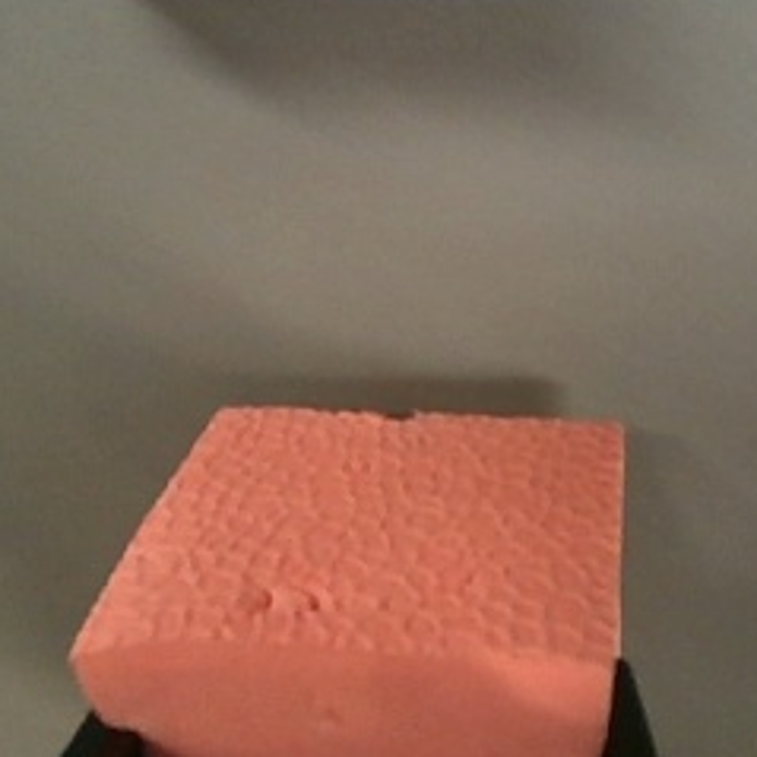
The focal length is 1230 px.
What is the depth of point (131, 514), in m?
0.20
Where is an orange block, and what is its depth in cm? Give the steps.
Pixel: (356, 628)
Edge pixels: (114, 723), (601, 732)
Apparent size = sqrt((601 - 114)^2 + (732 - 723)^2) = 487 px
Actual size ≈ 5.4 cm
Distance = focal length * actual size / apparent size = 1230 * 5.4 / 487 = 13.6 cm
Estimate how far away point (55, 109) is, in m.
0.19
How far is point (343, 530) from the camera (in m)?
0.15
